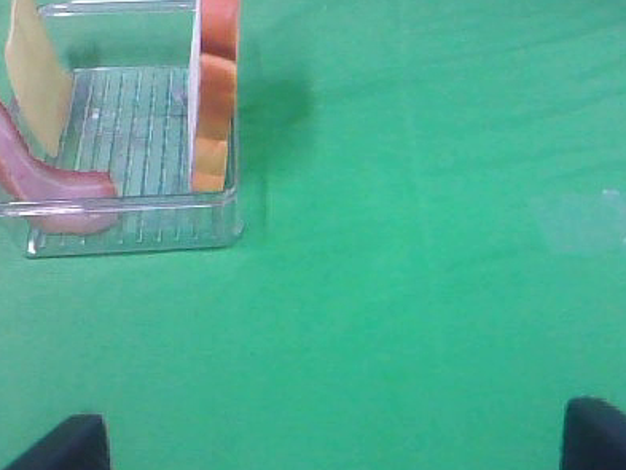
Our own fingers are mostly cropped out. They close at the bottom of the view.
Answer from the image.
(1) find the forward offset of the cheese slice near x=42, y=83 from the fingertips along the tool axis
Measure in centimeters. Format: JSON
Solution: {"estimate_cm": 41.2}
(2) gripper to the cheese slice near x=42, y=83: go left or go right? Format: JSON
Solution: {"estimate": "left"}
